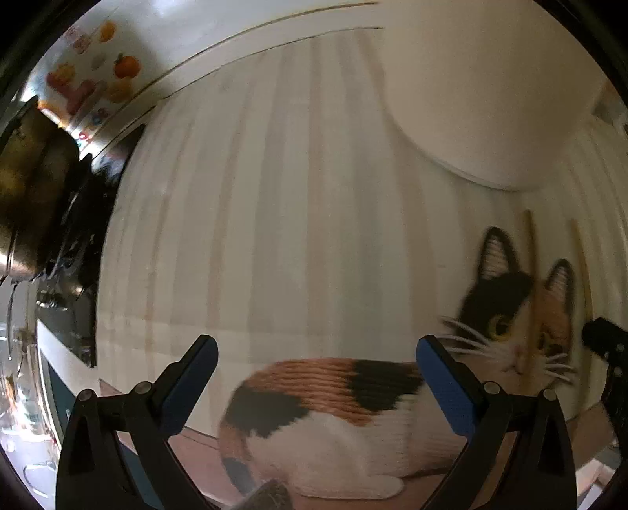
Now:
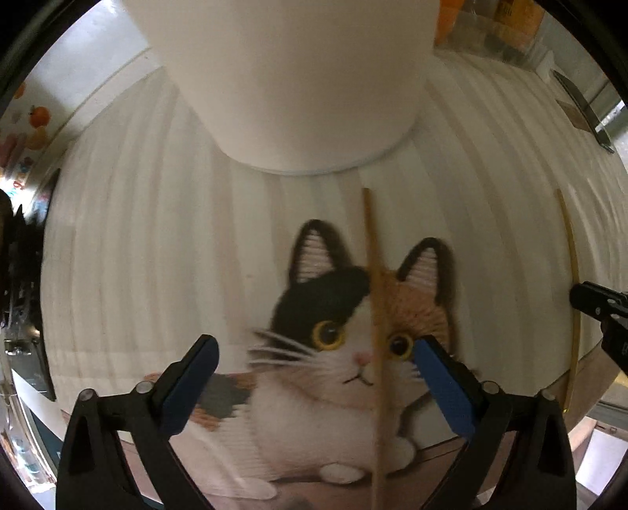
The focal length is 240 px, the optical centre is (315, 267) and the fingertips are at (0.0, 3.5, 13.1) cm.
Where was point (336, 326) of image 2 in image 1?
[507, 320]
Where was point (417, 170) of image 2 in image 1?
[555, 205]
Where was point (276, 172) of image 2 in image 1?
[468, 176]
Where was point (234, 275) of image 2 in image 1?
[428, 263]
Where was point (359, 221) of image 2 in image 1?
[524, 235]
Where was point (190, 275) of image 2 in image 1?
[374, 256]
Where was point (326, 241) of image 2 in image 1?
[504, 247]
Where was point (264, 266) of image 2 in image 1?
[455, 259]
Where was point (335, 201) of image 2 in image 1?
[507, 215]
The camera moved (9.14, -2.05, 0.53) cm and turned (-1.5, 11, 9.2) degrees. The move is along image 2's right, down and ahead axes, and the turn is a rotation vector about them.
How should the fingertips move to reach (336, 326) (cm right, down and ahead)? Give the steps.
Match in image 1: (507, 320)
Lens distortion: too large to triangulate
Estimated depth ~ 13.3 cm
Right of the camera = (x - centre x) * depth / focal length = (336 - 315) * 13.3 / 240 = 1.2 cm
Down from the camera = (y - centre y) * depth / focal length = (326 - 267) * 13.3 / 240 = 3.3 cm
Offset = (right, down, depth) - fingertips = (1.2, 3.3, 13.3) - (0.0, 3.5, 13.1) = (1.2, -0.2, 0.2) cm
Between the fingers? yes
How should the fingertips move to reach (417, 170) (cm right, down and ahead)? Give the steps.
Match in image 1: (555, 205)
Lens distortion: too large to triangulate
Estimated depth ~ 14.2 cm
Right of the camera ~ 6.9 cm
Down from the camera ~ -6.5 cm
Offset = (right, down, depth) - fingertips = (6.9, -6.5, 14.2) - (0.0, 3.5, 13.1) = (6.9, -10.0, 1.1) cm
Between the fingers? no
